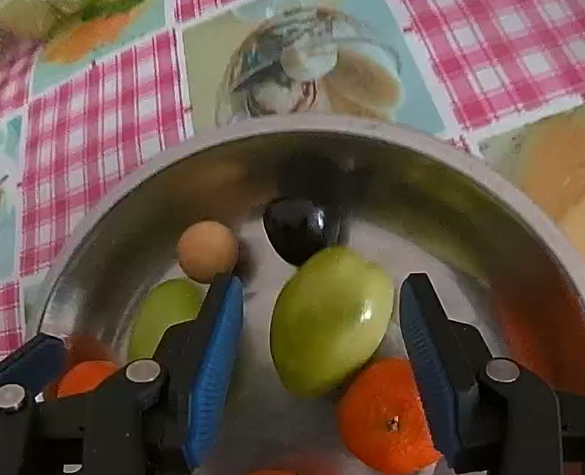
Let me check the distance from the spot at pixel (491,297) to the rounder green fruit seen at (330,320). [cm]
6.2
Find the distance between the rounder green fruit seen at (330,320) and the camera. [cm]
14.2
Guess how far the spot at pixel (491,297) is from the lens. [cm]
15.5
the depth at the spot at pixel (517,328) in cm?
14.8
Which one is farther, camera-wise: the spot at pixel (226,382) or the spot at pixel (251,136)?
spot at pixel (251,136)
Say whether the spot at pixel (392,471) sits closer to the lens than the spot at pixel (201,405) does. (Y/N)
N.
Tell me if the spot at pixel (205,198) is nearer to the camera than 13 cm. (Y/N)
N.
